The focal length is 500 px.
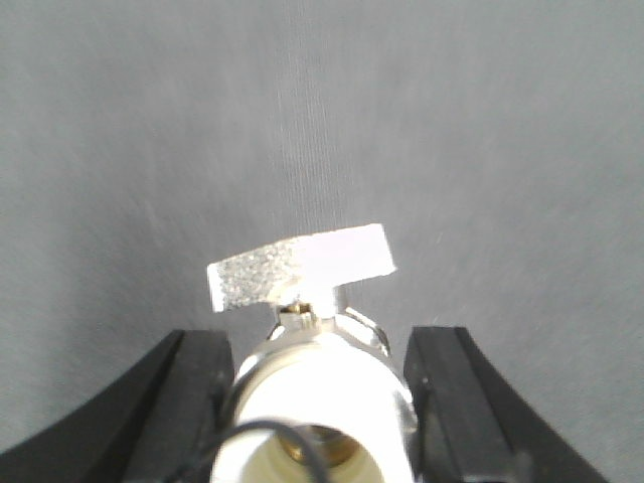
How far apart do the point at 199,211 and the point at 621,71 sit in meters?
0.305

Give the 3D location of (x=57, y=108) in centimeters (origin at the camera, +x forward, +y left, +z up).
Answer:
(35.0, 17.7, 7.8)

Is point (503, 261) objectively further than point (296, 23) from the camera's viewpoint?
No

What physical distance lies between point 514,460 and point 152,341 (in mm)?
258

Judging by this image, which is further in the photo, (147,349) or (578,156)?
(578,156)

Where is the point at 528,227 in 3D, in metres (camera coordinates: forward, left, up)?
(0.315, -0.137, -0.005)

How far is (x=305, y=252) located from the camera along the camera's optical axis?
106 mm

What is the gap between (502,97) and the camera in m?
0.345

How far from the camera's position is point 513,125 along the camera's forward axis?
13.29 inches

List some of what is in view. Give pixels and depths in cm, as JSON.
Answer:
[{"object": "flat silver handle", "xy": [299, 266], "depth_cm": 10.5}, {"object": "conveyor", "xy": [301, 121], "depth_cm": 34.2}]

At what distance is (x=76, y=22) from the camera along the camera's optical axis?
372 mm

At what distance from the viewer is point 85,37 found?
0.368 m

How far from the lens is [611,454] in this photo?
272 mm

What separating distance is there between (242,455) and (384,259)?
5.0 cm

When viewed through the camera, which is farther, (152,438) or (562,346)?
(562,346)

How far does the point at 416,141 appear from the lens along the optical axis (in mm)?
336

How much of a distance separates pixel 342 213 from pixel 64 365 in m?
0.189

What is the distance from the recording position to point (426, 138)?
0.336 meters
